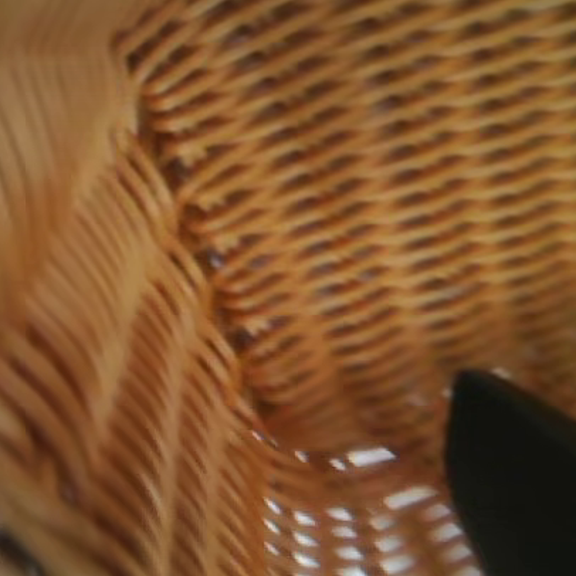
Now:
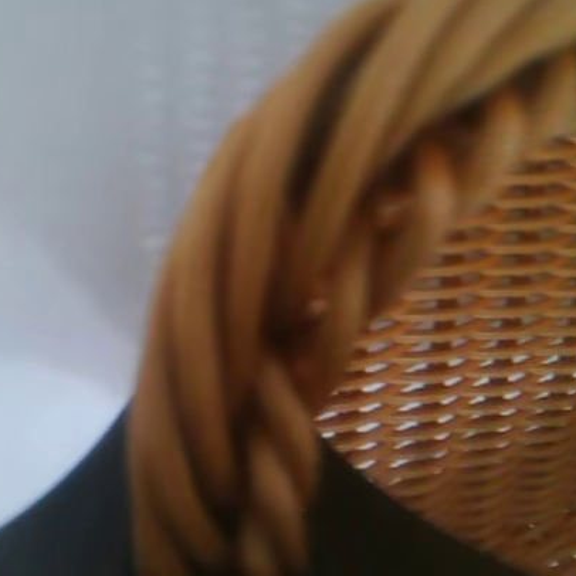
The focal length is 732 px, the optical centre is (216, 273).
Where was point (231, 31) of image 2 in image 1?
out of view
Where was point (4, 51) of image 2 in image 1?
out of view
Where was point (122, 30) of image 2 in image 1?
out of view
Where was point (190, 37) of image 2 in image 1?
out of view
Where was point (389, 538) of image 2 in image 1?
on the gripper
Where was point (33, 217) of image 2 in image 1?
out of view
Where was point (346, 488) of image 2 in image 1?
on the gripper
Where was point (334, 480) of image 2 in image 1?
on the gripper
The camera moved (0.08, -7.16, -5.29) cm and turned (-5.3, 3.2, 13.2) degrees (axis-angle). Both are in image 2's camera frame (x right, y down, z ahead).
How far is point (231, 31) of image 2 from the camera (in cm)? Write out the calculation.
In image 1: out of view, so can't triangulate
Estimated depth ≈ 18.1 cm
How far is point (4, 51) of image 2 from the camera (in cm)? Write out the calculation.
In image 1: out of view, so can't triangulate
Estimated depth ≈ 16.7 cm
